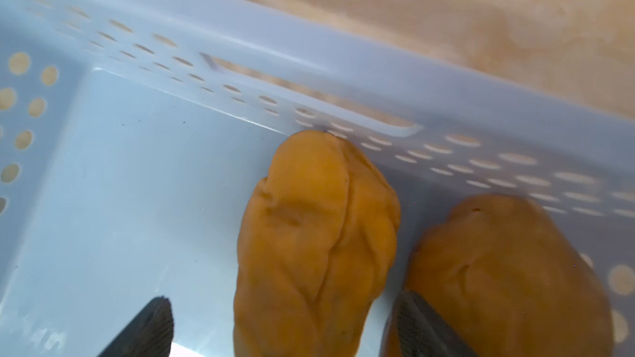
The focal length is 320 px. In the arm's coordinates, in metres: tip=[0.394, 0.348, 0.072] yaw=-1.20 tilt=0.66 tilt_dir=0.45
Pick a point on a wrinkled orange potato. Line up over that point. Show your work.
Wrinkled orange potato: at (316, 247)
Going straight down, the gripper lands at: (287, 313)
Error right in the image ≈ 0.009 m
Error up in the image ≈ 0.018 m
Image right, in the arm's axes = (cos(yaw), sin(yaw)) = (cos(-1.20), sin(-1.20)) = (0.362, -0.932)
Image up, in the arm's axes = (-sin(yaw), cos(yaw)) = (0.932, 0.362)
Move = error right × image right + error up × image up = 0.009 × (0.362, -0.932) + 0.018 × (0.932, 0.362) = (0.020, -0.002) m
New position = tip + move = (0.394, 0.348) + (0.020, -0.002) = (0.414, 0.346) m
Length of the move = √(0.020² + (-0.002)²) = 0.02010 m
Lined up already (within 0.02 m)? 0.02010 ≥ 0.02, so no
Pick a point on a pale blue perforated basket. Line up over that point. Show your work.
Pale blue perforated basket: at (66, 134)
Going straight down, the gripper lands at: (287, 313)
Error right in the image ≈ -0.112 m
Error up in the image ≈ 0.061 m
Image right, in the arm's axes = (cos(yaw), sin(yaw)) = (cos(-1.20), sin(-1.20)) = (0.362, -0.932)
Image up, in the arm's axes = (-sin(yaw), cos(yaw)) = (0.932, 0.362)
Move = error right × image right + error up × image up = -0.112 × (0.362, -0.932) + 0.061 × (0.932, 0.362) = (0.016, 0.126) m
New position = tip + move = (0.394, 0.348) + (0.016, 0.126) = (0.410, 0.474) m
Length of the move = √(0.016² + 0.126²) = 0.127 m
Lined up already (within 0.02 m)? 0.127 ≥ 0.02, so no
